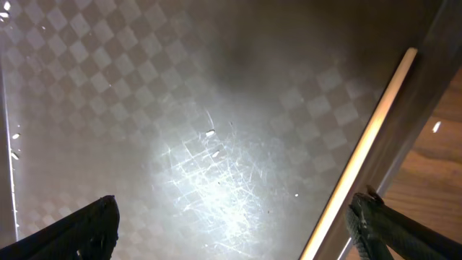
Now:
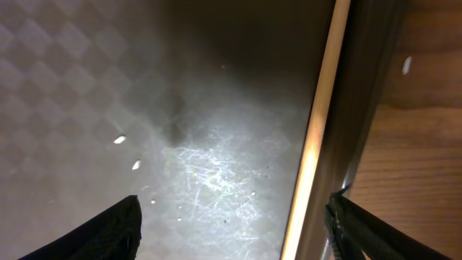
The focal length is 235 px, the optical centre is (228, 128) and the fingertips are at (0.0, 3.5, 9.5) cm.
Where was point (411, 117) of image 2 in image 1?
[432, 165]
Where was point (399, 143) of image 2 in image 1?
[418, 182]
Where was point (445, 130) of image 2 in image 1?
[456, 180]
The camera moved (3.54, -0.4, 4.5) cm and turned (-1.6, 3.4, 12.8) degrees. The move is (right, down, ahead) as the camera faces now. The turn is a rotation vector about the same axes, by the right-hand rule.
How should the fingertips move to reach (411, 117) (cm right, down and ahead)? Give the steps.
In image 1: (432, 165)
Lens distortion: small
With the camera's turn undone = (432, 165) rotated by (1.6, -3.4, -12.8) degrees = (411, 114)
Disparity in y = 114 − 117 = -3 px, too small to triangulate
Depth ≈ 11.4 cm
Right of the camera = (x − centre x) × depth ÷ focal length = (411 − 228) × 11.4 ÷ 235 = 8.9 cm
Down from the camera = (y − centre y) × depth ÷ focal length = (117 − 128) × 11.4 ÷ 235 = -0.5 cm
From the fingertips = (right, down, depth) − fingertips = (8.9, -0.5, 11.4) − (0.0, 3.5, 9.5) = (8.9, -4.0, 1.9) cm
Would the fingertips close on that exact spot? no
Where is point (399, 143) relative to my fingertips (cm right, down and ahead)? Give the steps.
In image 1: (418, 182)
Lens distortion: small
With the camera's turn undone = (418, 182) rotated by (1.6, -3.4, -12.8) degrees = (401, 133)
Disparity in y = 133 − 143 = -10 px
Pixels from centre = 133 − 128 = 5 px
Depth = (focal length × move down − pixels from centre × move ahead) ÷ disparity = (235 × (-0.4) − 5 × 4.5) ÷ (-10) = (-94 − 22.5) ÷ (-10) = -116.5 ÷ (-10) = 11.7 cm
Right of the camera = (x − centre x) × depth ÷ focal length = (399 − 228) × 11.7 ÷ 235 = 8.5 cm
Down from the camera = (y − centre y) × depth ÷ focal length = (143 − 128) × 11.7 ÷ 235 = 0.7 cm
From the fingertips = (right, down, depth) − fingertips = (8.5, 0.7, 11.7) − (0.0, 3.5, 9.5) = (8.5, -2.8, 2.2) cm
Would the fingertips close on that exact spot? no
